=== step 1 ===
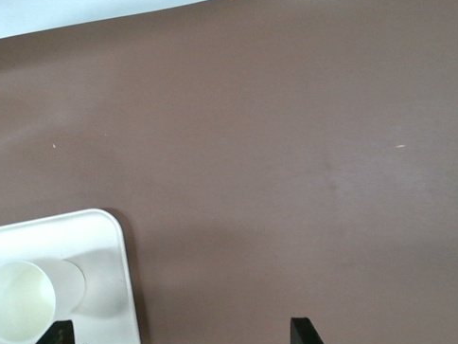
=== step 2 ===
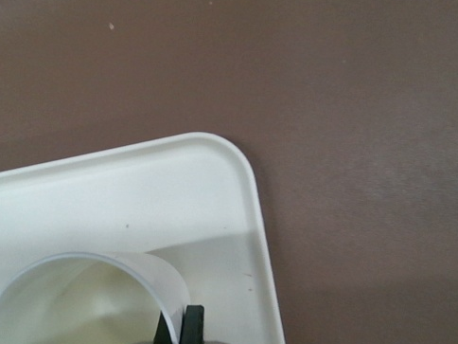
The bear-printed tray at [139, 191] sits 8.5 inches from the camera.
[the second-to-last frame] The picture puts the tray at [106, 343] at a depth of 15.1 inches.
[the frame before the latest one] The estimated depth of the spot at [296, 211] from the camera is 15.3 inches.
